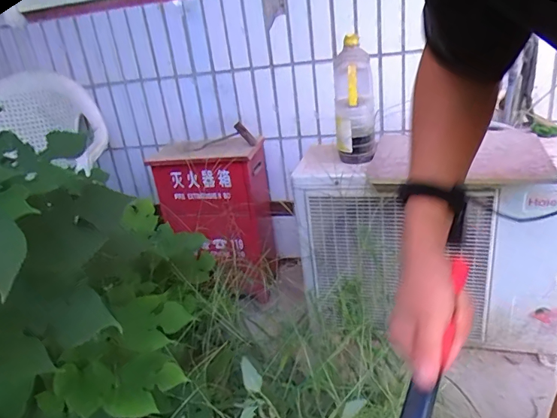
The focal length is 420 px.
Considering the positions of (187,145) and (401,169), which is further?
(187,145)

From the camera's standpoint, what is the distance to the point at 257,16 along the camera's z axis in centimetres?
132.5

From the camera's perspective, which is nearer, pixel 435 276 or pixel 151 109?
pixel 435 276

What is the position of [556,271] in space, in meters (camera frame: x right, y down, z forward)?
(0.676, 0.153, 1.024)

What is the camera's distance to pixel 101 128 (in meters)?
1.464

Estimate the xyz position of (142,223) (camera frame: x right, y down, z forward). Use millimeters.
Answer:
(-460, 50, 1422)

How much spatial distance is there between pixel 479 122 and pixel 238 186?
0.919 metres

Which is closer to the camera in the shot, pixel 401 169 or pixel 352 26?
pixel 401 169

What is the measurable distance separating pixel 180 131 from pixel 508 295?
114.5 cm

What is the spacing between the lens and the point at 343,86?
3.422ft

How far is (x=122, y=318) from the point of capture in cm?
61.2

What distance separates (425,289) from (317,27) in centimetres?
109.6

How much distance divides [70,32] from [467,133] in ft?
4.523

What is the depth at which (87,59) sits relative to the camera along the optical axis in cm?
141.8

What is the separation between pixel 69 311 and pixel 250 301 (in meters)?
0.952

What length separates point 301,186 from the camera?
1119 millimetres

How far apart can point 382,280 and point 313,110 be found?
612mm

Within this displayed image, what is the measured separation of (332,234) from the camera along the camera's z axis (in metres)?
1.146

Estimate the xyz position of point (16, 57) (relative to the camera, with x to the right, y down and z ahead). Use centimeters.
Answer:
(-77.5, -44.7, 124.2)

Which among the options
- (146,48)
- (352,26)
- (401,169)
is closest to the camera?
(401,169)

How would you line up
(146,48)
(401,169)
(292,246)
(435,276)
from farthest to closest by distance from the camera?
(292,246)
(146,48)
(401,169)
(435,276)

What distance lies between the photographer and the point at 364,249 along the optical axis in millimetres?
1106

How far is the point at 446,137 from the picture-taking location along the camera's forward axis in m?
0.452
